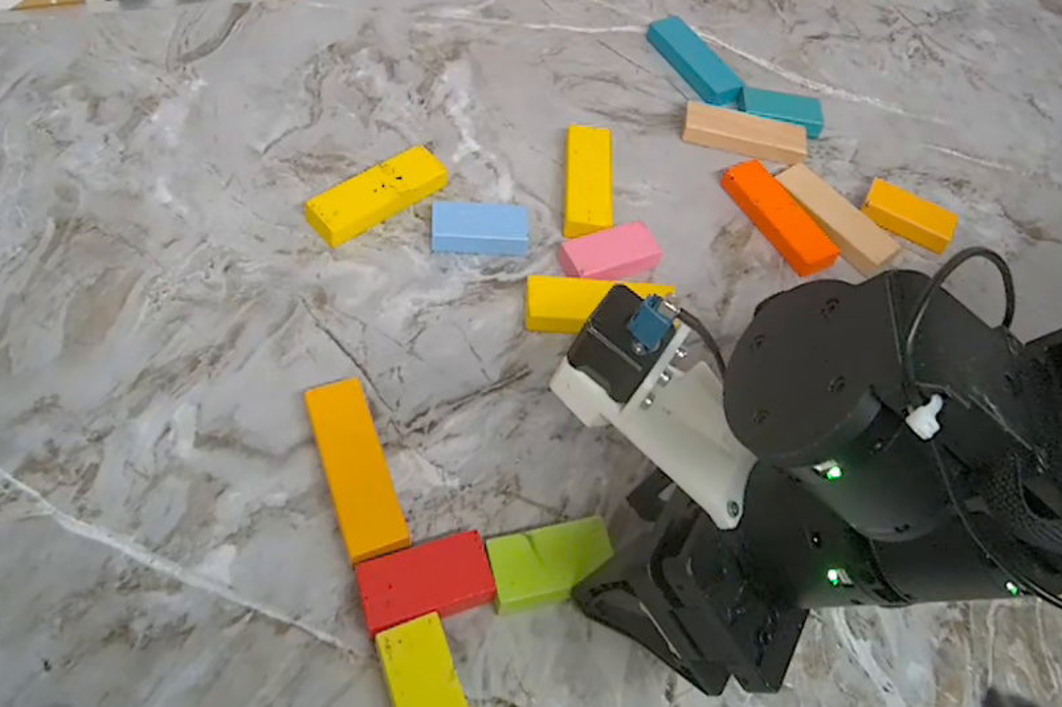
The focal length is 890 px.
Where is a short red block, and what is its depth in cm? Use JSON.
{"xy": [433, 579], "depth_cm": 41.1}
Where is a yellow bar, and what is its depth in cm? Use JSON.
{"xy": [592, 142], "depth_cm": 60.9}
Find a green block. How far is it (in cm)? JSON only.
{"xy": [539, 562], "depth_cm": 42.3}
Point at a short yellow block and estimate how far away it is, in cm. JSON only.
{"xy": [902, 208], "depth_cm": 60.9}
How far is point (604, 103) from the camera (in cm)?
66.0
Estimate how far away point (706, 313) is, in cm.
54.5
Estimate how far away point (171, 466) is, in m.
0.444
